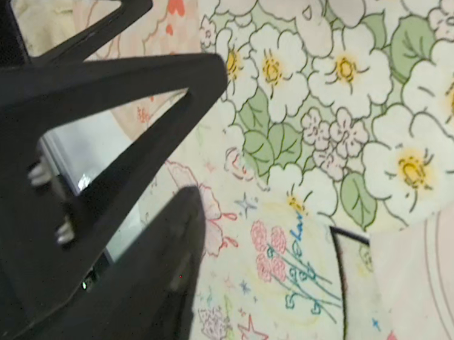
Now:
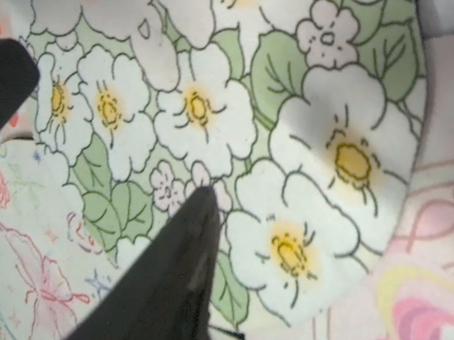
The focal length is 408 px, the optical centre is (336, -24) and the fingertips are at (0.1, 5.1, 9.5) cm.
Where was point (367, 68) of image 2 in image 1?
out of view
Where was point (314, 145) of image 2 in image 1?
[437, 93]
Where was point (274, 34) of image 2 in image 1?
[411, 18]
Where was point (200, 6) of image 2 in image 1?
out of view
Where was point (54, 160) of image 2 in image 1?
[223, 107]
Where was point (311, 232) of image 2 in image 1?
[430, 155]
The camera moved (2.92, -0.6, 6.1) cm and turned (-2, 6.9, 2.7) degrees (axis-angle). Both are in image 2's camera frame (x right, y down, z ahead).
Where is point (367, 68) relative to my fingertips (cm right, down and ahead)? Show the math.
Same point in image 1: out of view, so can't triangulate
Estimated depth ≈ 10.7 cm
Right of the camera ≈ 0.8 cm
Down from the camera ≈ 2.2 cm
Offset = (right, down, depth) - fingertips = (0.8, 2.2, 10.7) - (0.1, 5.1, 9.5) = (0.7, -2.9, 1.2) cm
Is that point where the fingertips would close? no
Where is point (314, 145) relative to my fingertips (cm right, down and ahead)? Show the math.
Same point in image 1: (437, 93)
Lens distortion: small
Without the rotation = (437, 93) rotated by (2, -6.9, -2.7) degrees = (390, 72)
Shift in x = 390 - 314 = 76 px
Pixels from centre = 390 - 336 = 54 px
Depth = (focal length · move right - pixels from centre · move ahead) / shift = (408 · 2.92 - 54 · 6.1) / 76 = (1191.36 - 329.4) / 76 = 861.96 / 76 = 11.3 cm
Right of the camera ≈ -0.6 cm
Down from the camera ≈ 4.3 cm
Offset = (right, down, depth) - fingertips = (-0.6, 4.3, 11.3) - (0.1, 5.1, 9.5) = (-0.7, -0.8, 1.8) cm
Is that point where the fingertips would close? no
